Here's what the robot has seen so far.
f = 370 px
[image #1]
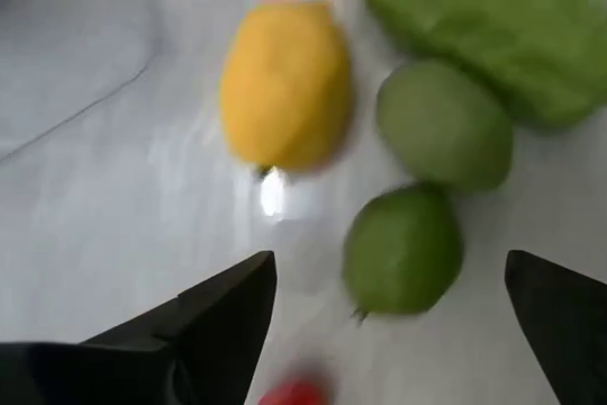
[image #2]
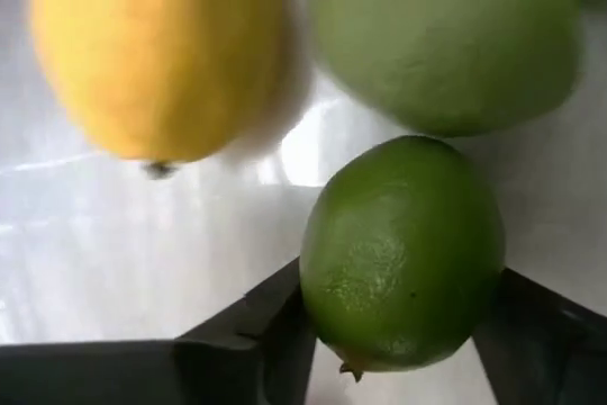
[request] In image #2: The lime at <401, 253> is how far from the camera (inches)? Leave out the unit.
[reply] 2.7
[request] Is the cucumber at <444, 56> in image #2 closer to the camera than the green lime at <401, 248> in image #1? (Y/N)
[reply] Y
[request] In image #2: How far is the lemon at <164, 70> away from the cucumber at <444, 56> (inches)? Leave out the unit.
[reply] 2.2
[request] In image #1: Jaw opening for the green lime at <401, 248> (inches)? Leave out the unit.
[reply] 2.2
